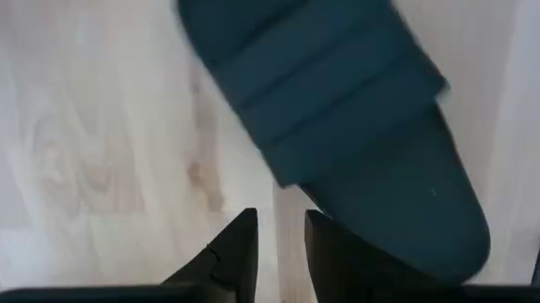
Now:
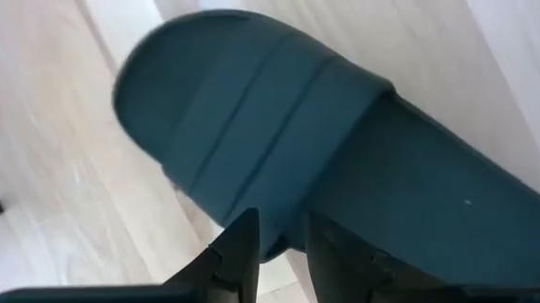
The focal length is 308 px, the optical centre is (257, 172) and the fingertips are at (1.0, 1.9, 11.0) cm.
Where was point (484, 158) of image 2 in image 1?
[460, 163]
